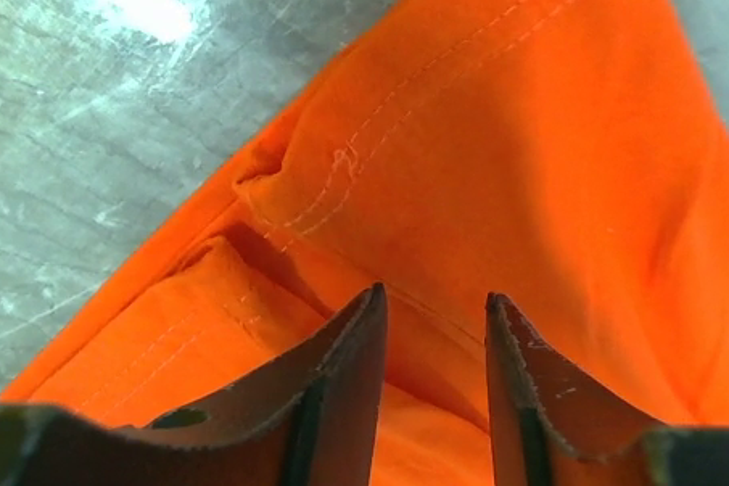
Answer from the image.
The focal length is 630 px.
In which direction and by how much should the end effector translate sideways to align with the orange cloth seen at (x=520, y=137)? (Unit: millimeters)
=> right 19
Along the gripper's pointing direction, how far is the fingertip plane from the orange cloth? (Unit: millimeters)
=> 26
